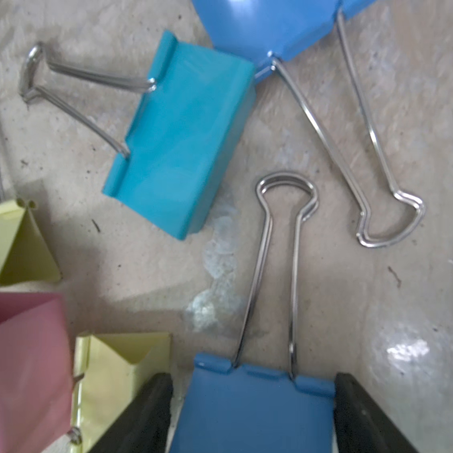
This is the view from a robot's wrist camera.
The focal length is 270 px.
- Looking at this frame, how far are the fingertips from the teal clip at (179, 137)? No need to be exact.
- 8 centimeters.
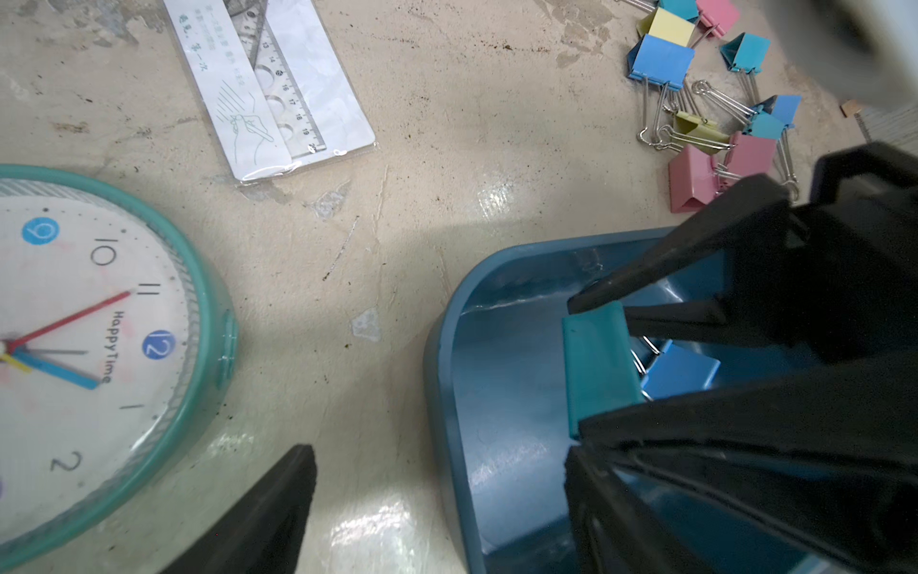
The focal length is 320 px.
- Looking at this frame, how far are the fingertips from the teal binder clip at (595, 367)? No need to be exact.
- 7 centimeters.
